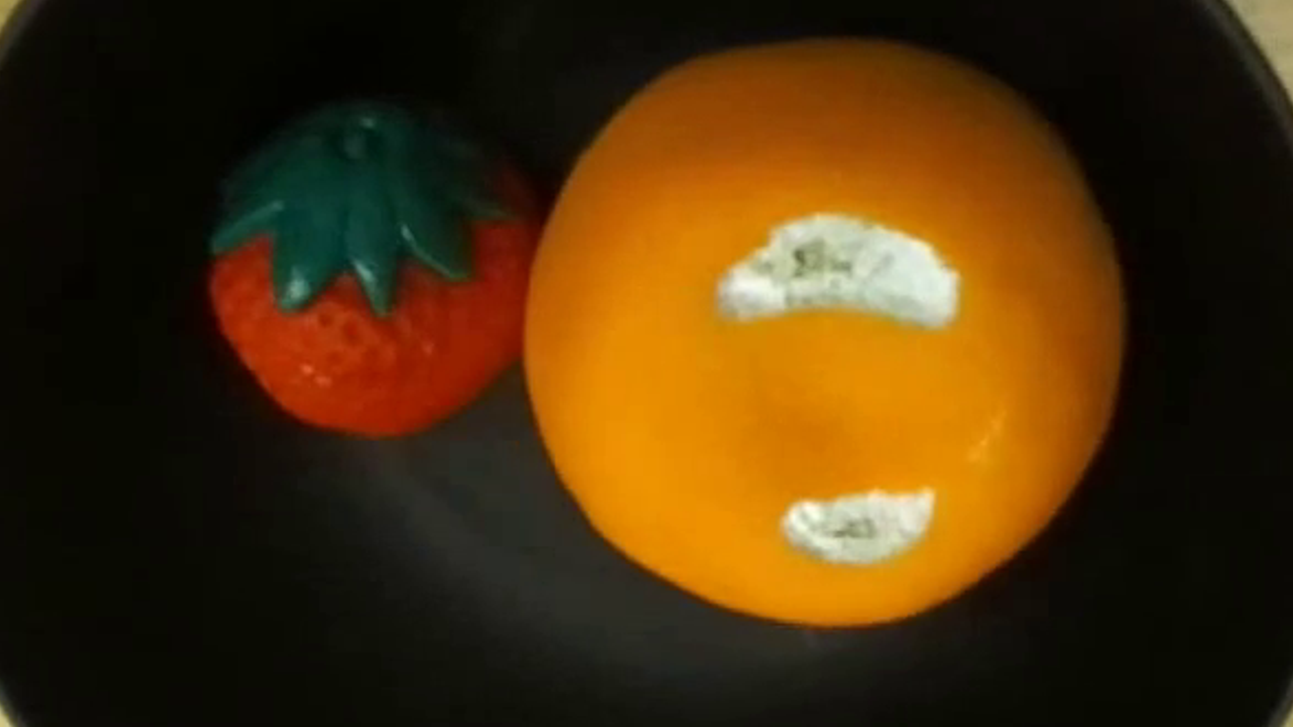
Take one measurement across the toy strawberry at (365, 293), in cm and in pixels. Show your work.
Real size ≈ 4.3 cm
Edges: (346, 430), (392, 107)
Size in the image = √((392 − 346)² + (430 − 107)²) = 326 px
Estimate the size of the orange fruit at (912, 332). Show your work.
Real size ≈ 7.1 cm
Edges: (527, 332), (1122, 332)
Size in the image = 1122 − 527 = 595 px
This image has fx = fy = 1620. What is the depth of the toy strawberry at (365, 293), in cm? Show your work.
Depth = focal length × real size / size in the image = 1620 × 4.3 / 326 = 21.4 cm
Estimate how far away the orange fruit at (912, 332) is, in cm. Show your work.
Depth = focal length × real size / size in the image = 1620 × 7.1 / 595 = 19.3 cm
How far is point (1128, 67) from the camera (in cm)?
19.4
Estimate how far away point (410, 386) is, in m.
0.218
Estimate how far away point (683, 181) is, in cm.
18.2
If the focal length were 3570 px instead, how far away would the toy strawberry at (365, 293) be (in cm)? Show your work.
Depth = focal length × real size / size in the image = 3570 × 4.3 / 326 = 47.1 cm
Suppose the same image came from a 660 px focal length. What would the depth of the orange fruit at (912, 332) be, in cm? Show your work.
Depth = focal length × real size / size in the image = 660 × 7.1 / 595 = 7.9 cm
